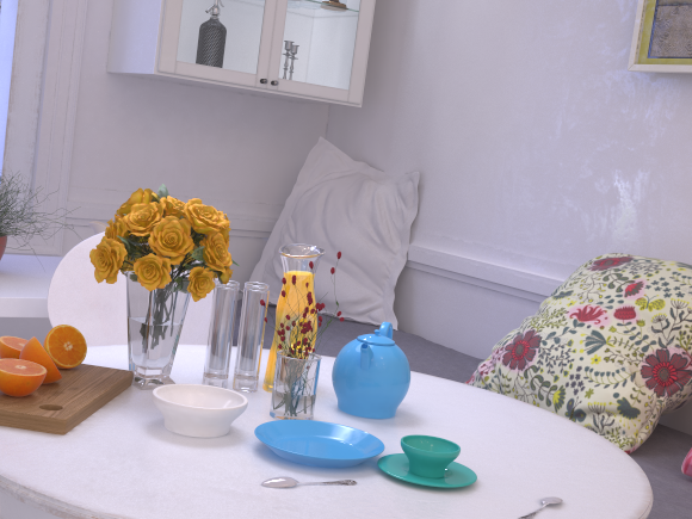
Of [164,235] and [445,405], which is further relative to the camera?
[445,405]

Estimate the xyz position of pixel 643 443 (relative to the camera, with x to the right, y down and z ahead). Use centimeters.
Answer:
(71, 44, 253)

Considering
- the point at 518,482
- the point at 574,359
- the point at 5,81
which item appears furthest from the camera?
the point at 5,81

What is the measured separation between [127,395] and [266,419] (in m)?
0.24

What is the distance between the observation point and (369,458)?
153cm

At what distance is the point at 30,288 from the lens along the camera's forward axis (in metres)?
2.74

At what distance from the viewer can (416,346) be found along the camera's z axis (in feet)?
11.2

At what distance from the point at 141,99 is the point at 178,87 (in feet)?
0.50

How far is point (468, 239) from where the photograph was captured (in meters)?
3.53

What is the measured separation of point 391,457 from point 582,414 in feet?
3.26

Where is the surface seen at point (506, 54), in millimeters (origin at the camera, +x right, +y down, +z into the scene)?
(518, -663, 3419)

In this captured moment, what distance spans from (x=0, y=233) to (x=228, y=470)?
1.67m

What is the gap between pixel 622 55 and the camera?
303cm

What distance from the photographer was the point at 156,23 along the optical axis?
336cm

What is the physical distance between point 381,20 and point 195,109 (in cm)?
77

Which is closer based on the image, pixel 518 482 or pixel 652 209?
pixel 518 482

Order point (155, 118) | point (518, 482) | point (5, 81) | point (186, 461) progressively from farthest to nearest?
point (155, 118) > point (5, 81) > point (518, 482) > point (186, 461)

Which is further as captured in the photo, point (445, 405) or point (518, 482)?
point (445, 405)

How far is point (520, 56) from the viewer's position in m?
3.37

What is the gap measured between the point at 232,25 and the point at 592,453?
217 centimetres

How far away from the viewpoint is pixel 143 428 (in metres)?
1.59

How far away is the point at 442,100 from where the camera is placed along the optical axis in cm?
367

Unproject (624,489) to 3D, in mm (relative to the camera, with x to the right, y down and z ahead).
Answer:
(423, 349, 1602)
